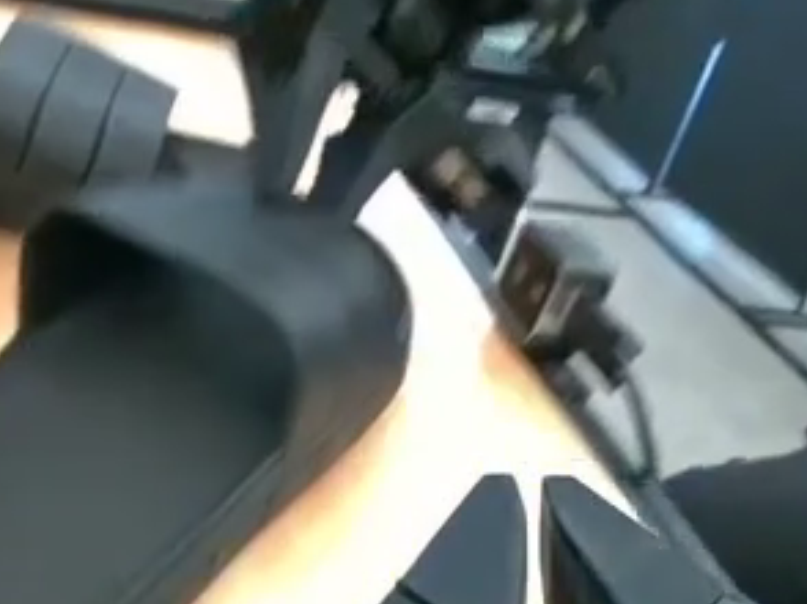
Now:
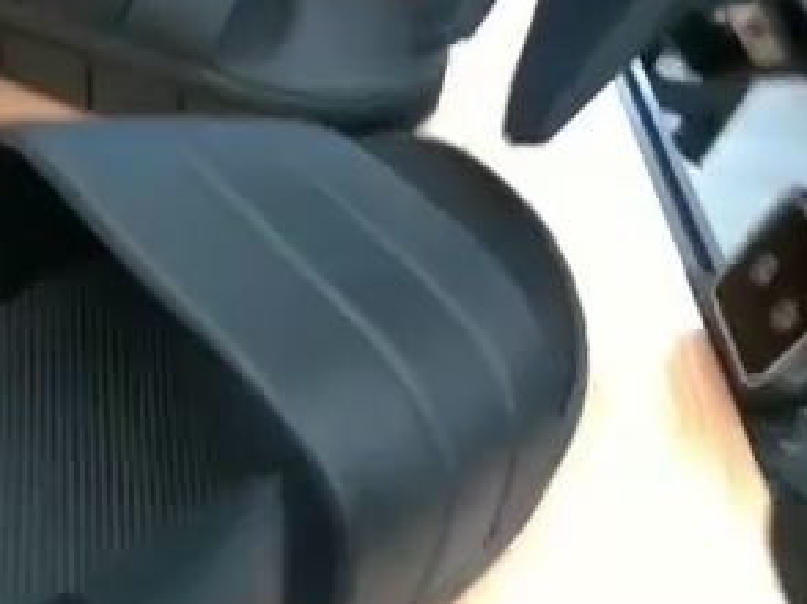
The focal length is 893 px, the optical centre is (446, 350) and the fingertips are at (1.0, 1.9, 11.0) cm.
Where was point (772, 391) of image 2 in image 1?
[540, 339]
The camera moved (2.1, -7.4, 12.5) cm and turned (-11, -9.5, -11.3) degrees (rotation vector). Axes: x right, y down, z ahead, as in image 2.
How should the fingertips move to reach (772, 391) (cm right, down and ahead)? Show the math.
In image 1: (540, 339)
Lens distortion: small
Corrected for the turn = (540, 339) rotated by (11, 9.5, 11.3) degrees = (714, 198)
Parallax in y = 198 - 391 = -193 px
Pixels from centre = 198 - 350 = -152 px
Depth = (focal length * move down - pixels from centre * move ahead) / parallax = (893 * (-7.4) - (-152) * 12.5) / (-193) = (-6608.2 - (-1900)) / (-193) = -4708.2 / (-193) = 24.4 cm
Right of the camera = (x - centre x) * depth / focal length = (772 - 446) * 24.4 / 893 = 8.9 cm
Down from the camera = (y - centre y) * depth / focal length = (391 - 350) * 24.4 / 893 = 1.1 cm
Offset = (right, down, depth) - fingertips = (8.9, 1.1, 24.4) - (1.0, 1.9, 11.0) = (7.9, -0.8, 13.4) cm
Is that point where the fingertips would close? no
